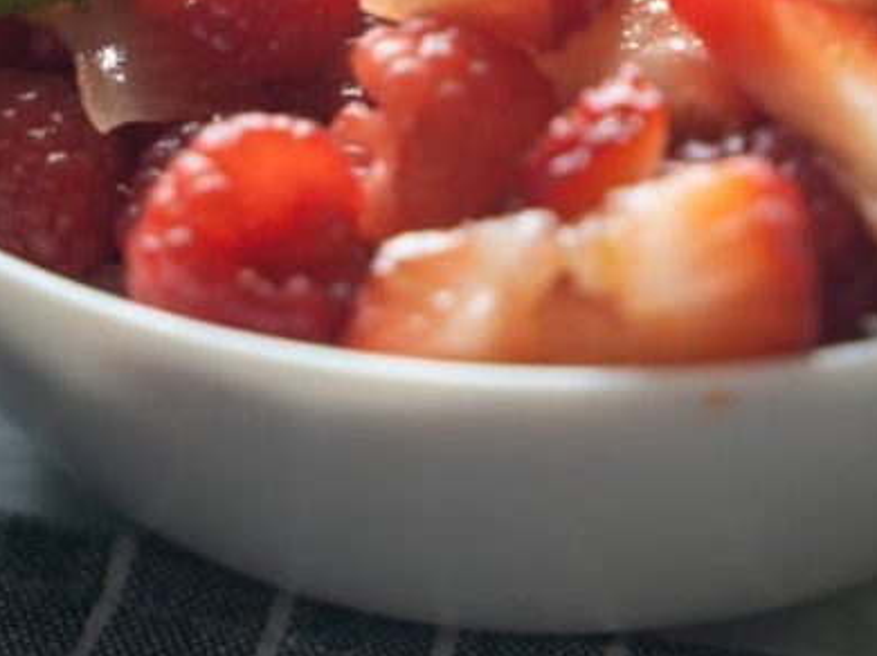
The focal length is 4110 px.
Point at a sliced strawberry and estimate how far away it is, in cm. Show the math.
Position in the image: (608, 277)
Opposite edges: (356, 308), (810, 257)
Apparent size = sqrt((810 - 356)^2 + (308 - 257)^2) = 457 px
Actual size ≈ 3.8 cm
Depth = focal length * actual size / apparent size = 4110 * 3.8 / 457 = 34.2 cm
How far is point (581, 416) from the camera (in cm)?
34.1
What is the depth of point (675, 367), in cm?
34.2
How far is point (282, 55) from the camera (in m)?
0.373
